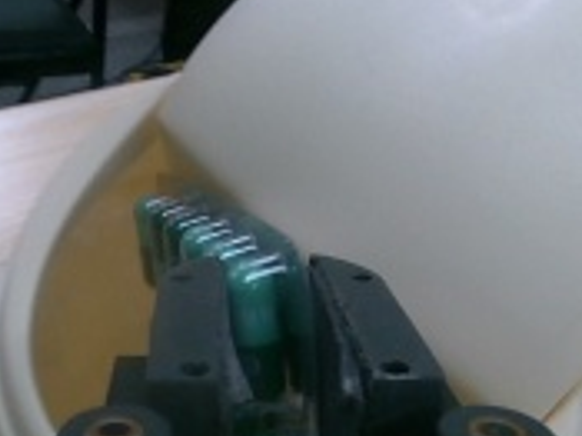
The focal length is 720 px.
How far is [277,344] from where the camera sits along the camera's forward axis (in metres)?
0.099

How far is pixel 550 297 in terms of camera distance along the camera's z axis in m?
0.112

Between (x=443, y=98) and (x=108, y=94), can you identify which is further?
(x=108, y=94)

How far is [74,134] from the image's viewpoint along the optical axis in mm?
435

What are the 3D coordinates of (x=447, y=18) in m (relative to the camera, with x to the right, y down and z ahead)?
(0.024, -0.031, 0.121)

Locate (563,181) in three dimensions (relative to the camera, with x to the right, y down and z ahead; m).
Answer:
(0.039, -0.005, 0.113)

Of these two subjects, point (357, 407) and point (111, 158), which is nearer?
point (357, 407)

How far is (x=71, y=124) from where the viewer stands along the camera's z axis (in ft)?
1.449

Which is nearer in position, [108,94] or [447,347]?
[447,347]

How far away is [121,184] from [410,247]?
6.9 cm

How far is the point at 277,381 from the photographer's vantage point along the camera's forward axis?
0.327ft

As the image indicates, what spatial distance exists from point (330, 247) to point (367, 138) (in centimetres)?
2.5

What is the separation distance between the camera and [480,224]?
113mm

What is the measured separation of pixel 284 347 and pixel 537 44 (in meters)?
0.061

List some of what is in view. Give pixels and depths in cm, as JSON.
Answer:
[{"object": "tipped lid", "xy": [457, 138], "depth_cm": 11.5}]

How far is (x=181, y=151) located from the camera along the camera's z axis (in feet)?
0.425

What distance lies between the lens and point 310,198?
10.7cm
